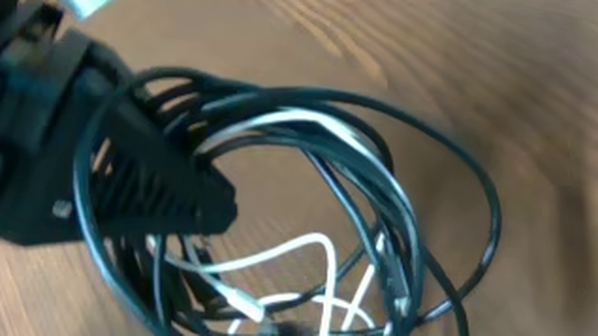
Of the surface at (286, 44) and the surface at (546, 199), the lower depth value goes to the surface at (546, 199).
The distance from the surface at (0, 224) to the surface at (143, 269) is 0.057 m.
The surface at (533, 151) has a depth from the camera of 0.367 m.
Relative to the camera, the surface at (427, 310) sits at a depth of 0.341 m.
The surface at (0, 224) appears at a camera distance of 0.211 m.
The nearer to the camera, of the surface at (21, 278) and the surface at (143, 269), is the surface at (143, 269).
